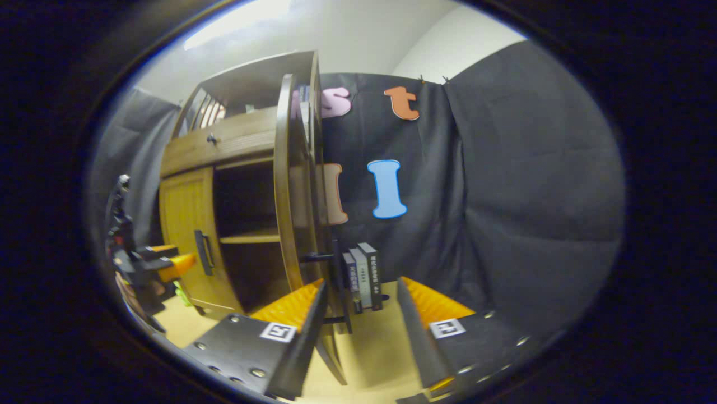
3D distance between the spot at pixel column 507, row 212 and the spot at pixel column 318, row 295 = 612 millimetres
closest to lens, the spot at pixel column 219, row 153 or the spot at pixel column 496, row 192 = the spot at pixel column 219, row 153
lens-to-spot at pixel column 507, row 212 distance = 438 millimetres
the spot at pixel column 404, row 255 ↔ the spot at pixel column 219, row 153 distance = 704 millimetres
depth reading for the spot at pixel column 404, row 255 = 667 millimetres
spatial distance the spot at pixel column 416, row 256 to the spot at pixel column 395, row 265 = 93 millimetres
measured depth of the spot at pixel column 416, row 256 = 669 millimetres
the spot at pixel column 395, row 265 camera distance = 671 millimetres
